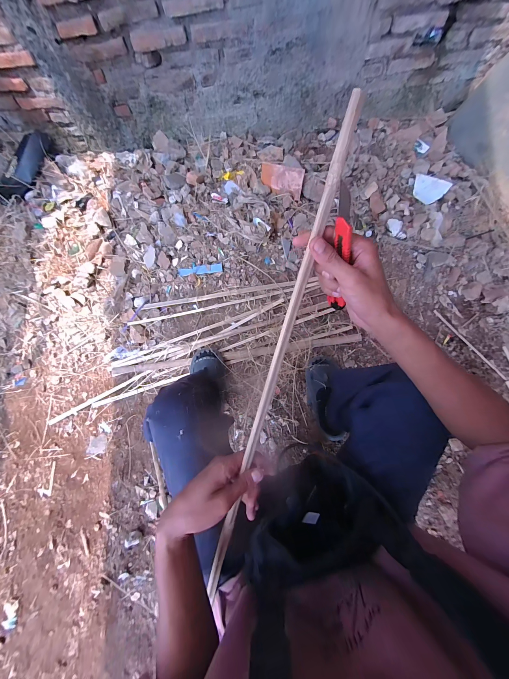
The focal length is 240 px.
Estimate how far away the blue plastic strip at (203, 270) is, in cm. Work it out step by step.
Endpoints: (177, 272), (223, 267)
True span ≈ 20.2 cm
Span in the image = √((223 - 177)² + (272 - 267)²) = 46 px
Depth = focal length × true span / span in the image = 240 × 20.2 / 46 = 105.4 cm
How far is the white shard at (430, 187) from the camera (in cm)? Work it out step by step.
Endpoints: (415, 176), (451, 187)
True span ≈ 17.8 cm
Span in the image = √((451 - 415)² + (187 - 176)²) = 38 px
Depth = focal length × true span / span in the image = 240 × 17.8 / 38 = 112.4 cm
